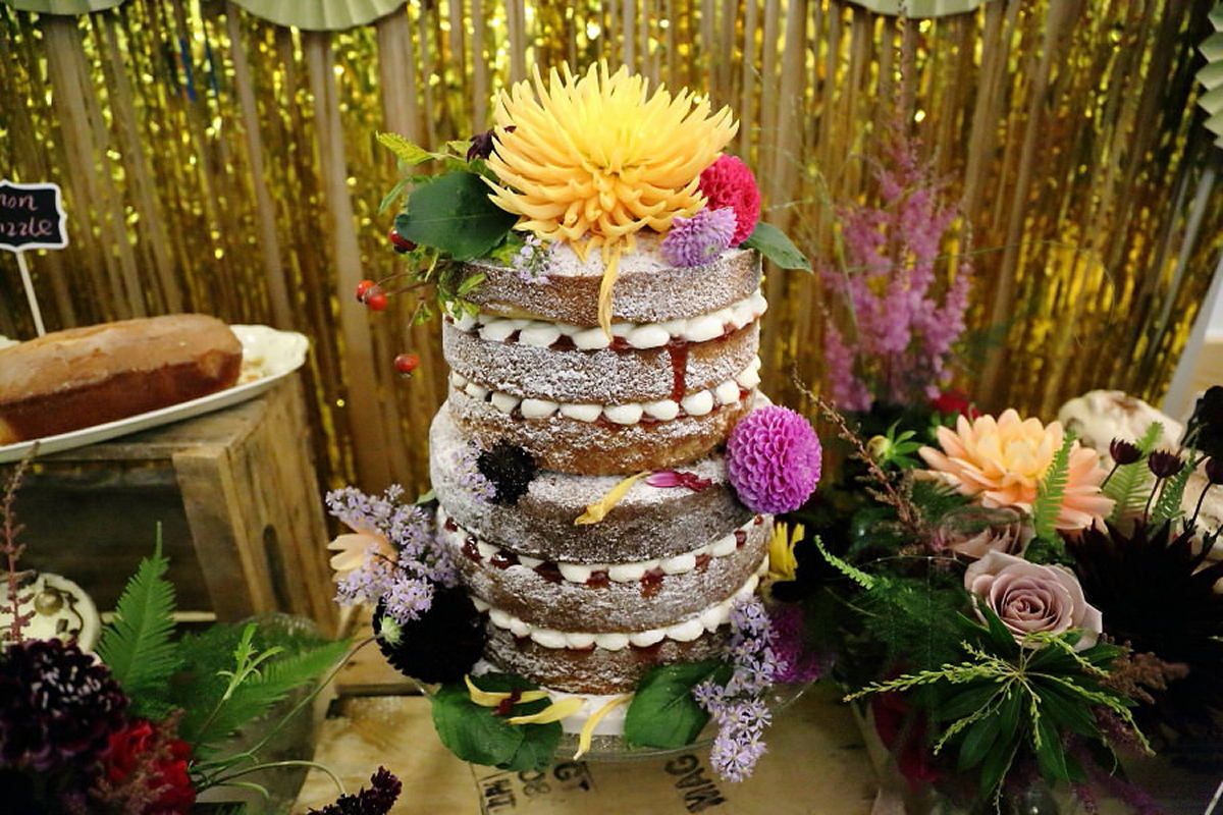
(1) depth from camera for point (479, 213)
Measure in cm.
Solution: 64.0 cm
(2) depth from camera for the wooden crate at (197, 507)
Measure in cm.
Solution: 81.3 cm
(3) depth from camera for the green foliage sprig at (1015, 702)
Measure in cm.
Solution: 61.7 cm
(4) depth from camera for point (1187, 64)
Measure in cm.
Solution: 94.6 cm
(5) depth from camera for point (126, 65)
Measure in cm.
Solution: 94.5 cm
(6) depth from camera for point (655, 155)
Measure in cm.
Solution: 61.2 cm
